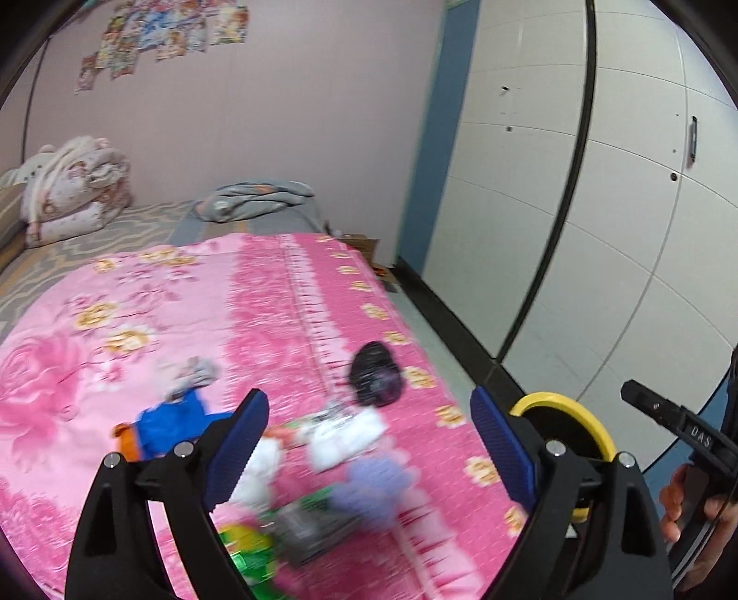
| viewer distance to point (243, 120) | 1.20 metres |
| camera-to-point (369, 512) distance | 0.18 metres |
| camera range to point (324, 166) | 1.52 metres |
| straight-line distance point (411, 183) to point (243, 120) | 1.13 metres |
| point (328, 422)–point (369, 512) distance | 0.11 metres |
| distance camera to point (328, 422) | 0.27 metres |
